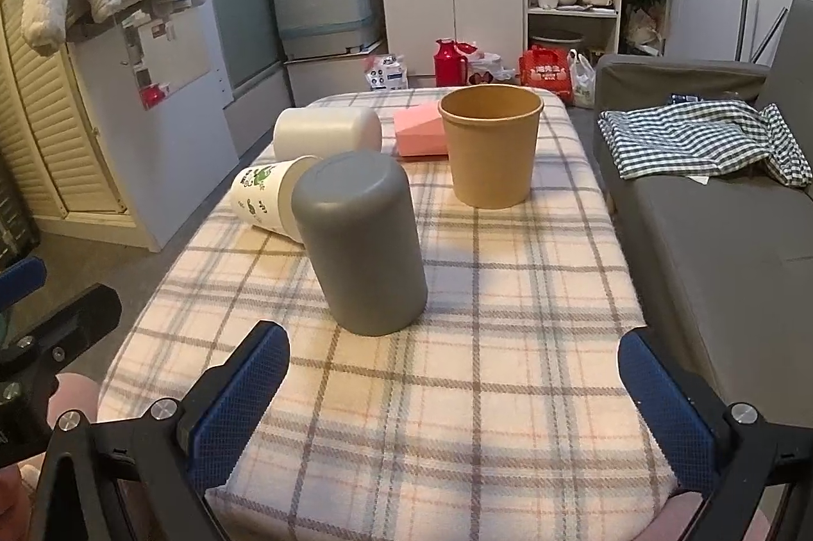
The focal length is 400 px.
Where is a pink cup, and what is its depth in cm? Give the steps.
Location: (421, 132)
Edges: (415, 105), (423, 157)
Size in the image = sqrt((423 - 415)^2 + (157 - 105)^2) = 53 px
Physical size: about 5.6 cm
Distance = focal length * physical size / size in the image = 400 * 5.6 / 53 = 42.3 cm
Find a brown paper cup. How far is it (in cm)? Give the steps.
Location: (492, 145)
Edges: (447, 146), (535, 146)
Size in the image = 535 - 447 = 88 px
Physical size: about 7.4 cm
Distance = focal length * physical size / size in the image = 400 * 7.4 / 88 = 33.6 cm
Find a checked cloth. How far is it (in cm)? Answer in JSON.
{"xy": [706, 138], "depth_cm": 77.9}
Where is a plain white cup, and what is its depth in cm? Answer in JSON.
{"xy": [328, 132], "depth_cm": 37.3}
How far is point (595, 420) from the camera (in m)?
0.188
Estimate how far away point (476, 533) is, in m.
0.144
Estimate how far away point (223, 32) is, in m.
1.408
